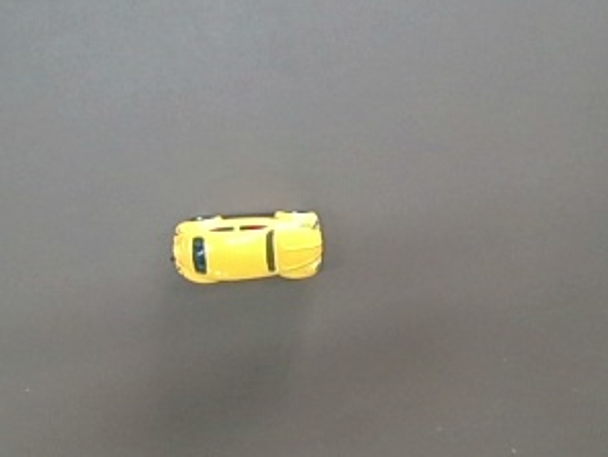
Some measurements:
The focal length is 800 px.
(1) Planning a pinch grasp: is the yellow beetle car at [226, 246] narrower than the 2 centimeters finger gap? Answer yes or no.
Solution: no
